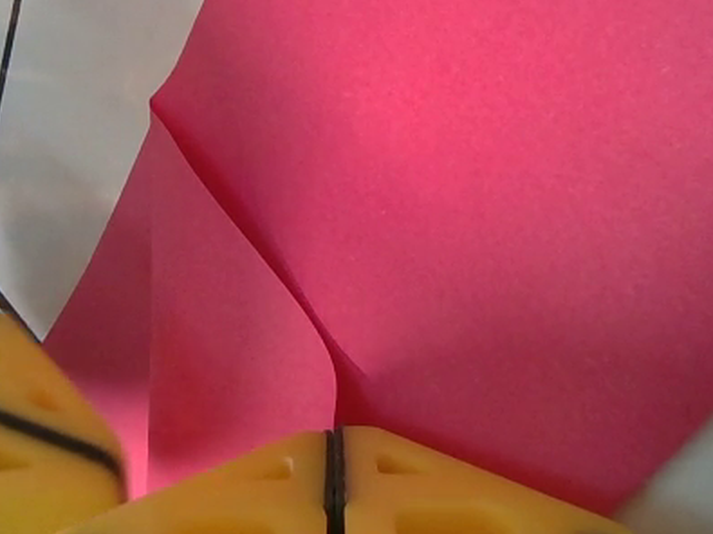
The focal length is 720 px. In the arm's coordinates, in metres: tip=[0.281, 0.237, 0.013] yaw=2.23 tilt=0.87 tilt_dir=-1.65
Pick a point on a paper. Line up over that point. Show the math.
Paper: pixel (558, 91)
Spot straight below the gripper: (364, 460)
Gap right in the image ≈ 0.031 m
Gap up in the image ≈ 0.046 m
Image right, in the arm's axes = (cos(yaw), sin(yaw)) = (cos(2.23), sin(2.23)) = (-0.612, 0.790)
Image up, in the arm's axes = (-sin(yaw), cos(yaw)) = (-0.790, -0.612)
Move = gap right · image right + gap up · image up = 0.031 · (-0.612, 0.790) + 0.046 · (-0.790, -0.612) = (-0.055, -0.004) m
Goal = tip + move = (0.281, 0.237) + (-0.055, -0.004) = (0.226, 0.233) m
Distance to move = √((-0.055)² + (-0.004)²) = 0.055 m
Lined up already (within 0.02 m)? 0.055 ≥ 0.02, so no
